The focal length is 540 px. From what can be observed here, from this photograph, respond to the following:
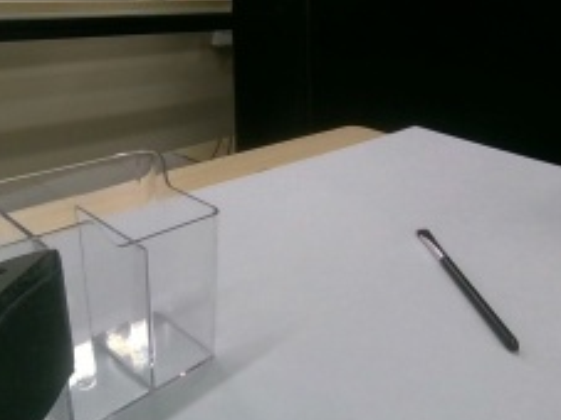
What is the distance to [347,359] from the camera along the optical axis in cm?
29.2

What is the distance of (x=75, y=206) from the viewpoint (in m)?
0.256

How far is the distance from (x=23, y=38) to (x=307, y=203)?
2.667 feet

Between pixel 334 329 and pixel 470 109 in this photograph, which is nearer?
pixel 334 329

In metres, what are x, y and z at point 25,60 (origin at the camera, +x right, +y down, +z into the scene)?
(-0.680, -0.399, 1.442)

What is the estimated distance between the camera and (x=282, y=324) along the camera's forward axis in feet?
1.038

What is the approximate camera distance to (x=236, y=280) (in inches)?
14.11

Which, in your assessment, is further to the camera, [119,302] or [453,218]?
[453,218]

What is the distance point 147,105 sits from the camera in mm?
1787

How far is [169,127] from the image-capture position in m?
1.889

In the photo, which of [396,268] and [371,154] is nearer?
[396,268]

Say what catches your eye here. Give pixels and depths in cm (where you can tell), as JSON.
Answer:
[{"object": "silver-tipped brush", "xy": [470, 292], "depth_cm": 35.3}, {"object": "clear organizer", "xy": [117, 300]}]

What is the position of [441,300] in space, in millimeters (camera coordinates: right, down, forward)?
(106, 60, 352)

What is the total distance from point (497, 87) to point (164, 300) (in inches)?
48.88

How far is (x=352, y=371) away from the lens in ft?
0.926

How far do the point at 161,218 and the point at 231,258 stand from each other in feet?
0.398

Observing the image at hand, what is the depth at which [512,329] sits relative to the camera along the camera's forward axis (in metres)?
0.326

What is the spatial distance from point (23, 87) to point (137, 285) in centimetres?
143.0
